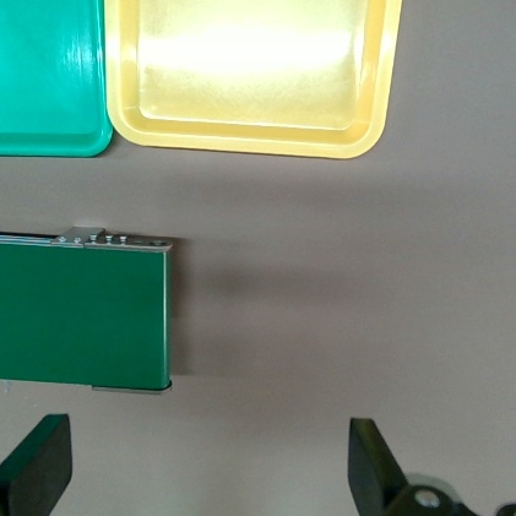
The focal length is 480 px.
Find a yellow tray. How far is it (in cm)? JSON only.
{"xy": [235, 55], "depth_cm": 45.8}
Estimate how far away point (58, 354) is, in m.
0.49
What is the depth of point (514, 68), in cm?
45.2
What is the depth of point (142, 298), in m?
0.47
